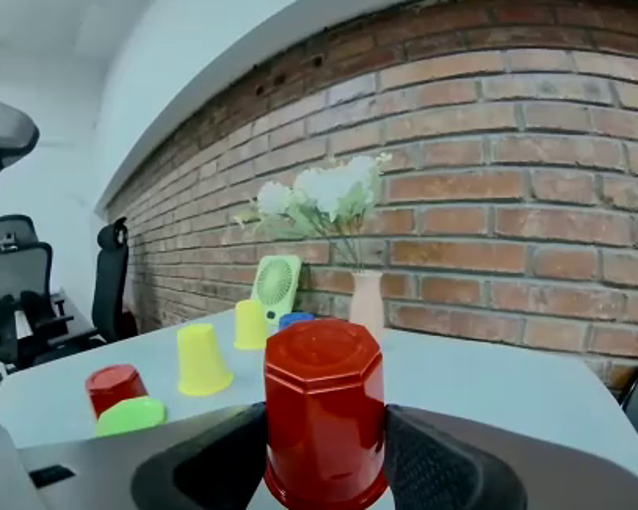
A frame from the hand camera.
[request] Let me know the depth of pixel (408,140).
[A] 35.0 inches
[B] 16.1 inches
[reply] B
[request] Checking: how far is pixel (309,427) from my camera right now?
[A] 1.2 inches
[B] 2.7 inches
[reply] B
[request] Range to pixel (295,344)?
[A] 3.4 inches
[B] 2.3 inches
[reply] A
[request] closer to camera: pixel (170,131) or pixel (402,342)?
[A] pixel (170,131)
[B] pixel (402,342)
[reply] B
